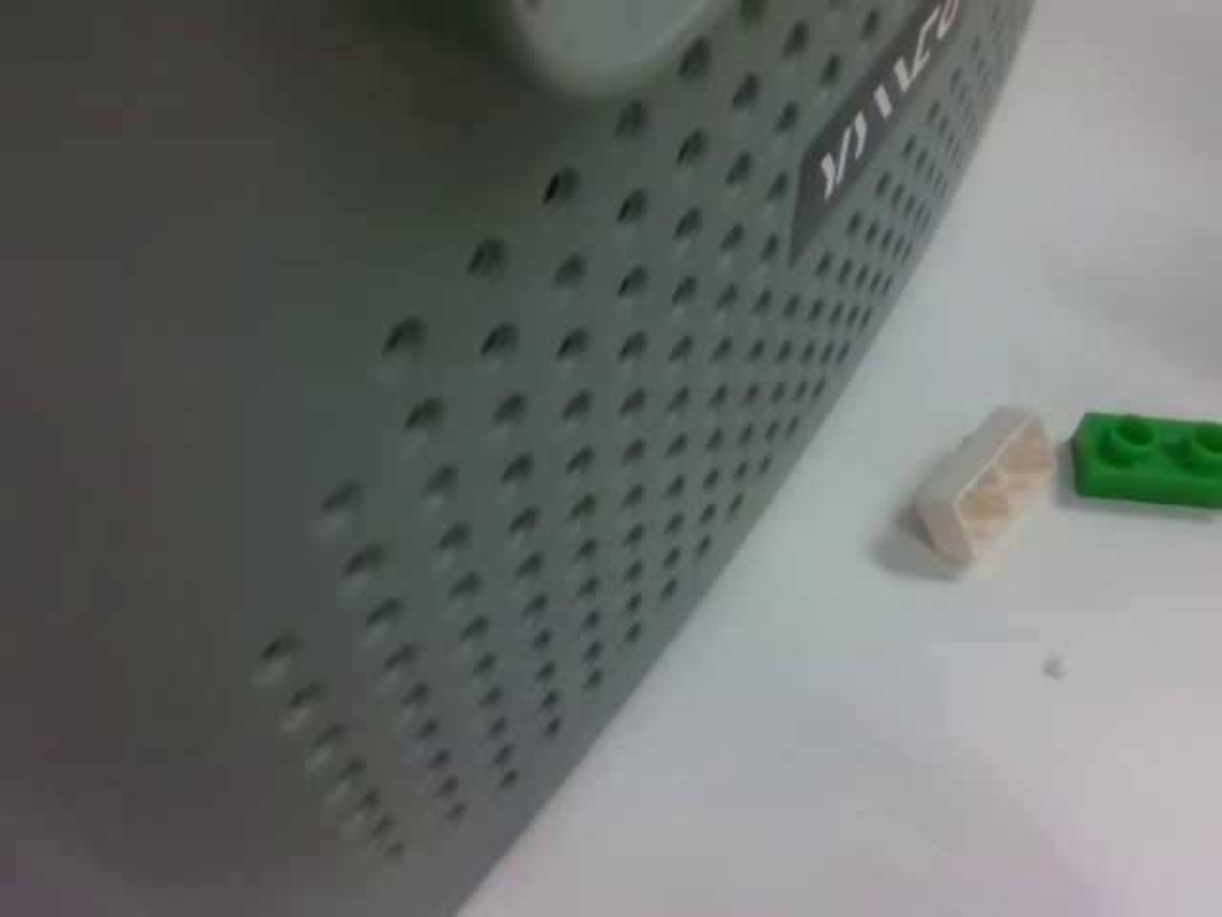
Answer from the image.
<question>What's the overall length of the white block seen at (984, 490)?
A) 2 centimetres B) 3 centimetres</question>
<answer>B) 3 centimetres</answer>
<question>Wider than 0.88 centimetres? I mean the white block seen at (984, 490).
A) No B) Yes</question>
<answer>B) Yes</answer>
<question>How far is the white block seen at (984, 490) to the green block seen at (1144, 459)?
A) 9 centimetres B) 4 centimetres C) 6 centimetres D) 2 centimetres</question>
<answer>B) 4 centimetres</answer>
